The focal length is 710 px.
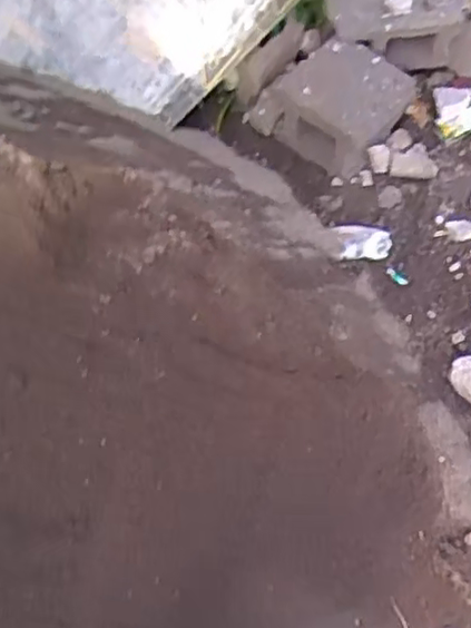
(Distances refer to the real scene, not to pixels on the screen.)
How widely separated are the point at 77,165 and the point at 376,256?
58.5 centimetres

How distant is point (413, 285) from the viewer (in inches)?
51.17

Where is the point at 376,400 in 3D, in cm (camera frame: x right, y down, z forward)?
(21.3, 13.1, 107.9)

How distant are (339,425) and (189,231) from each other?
1.188 ft

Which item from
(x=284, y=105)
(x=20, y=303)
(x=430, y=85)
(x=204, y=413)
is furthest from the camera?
(x=430, y=85)

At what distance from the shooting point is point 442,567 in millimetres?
971

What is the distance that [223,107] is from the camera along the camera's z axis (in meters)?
1.397

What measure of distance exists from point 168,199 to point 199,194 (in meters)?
0.088

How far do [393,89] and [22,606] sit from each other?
1.075 meters

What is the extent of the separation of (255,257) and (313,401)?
0.763ft

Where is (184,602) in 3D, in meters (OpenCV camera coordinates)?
(-0.067, 0.384, 0.915)

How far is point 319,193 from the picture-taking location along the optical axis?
136.3cm

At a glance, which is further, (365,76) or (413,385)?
(365,76)

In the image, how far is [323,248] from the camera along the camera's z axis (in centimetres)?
124.8

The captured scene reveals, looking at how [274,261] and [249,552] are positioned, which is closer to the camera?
[249,552]

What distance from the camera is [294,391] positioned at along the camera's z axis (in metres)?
1.067

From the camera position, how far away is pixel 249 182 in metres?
1.287

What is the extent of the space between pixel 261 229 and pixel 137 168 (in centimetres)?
22.5

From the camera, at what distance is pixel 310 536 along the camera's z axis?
99.6 centimetres

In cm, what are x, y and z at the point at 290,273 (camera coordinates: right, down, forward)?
(8.4, -6.2, 112.1)

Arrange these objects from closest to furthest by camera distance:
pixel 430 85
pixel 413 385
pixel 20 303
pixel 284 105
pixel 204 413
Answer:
pixel 20 303 → pixel 204 413 → pixel 413 385 → pixel 284 105 → pixel 430 85

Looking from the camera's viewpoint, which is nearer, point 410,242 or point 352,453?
point 352,453

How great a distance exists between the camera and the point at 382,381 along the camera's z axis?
1.091 m
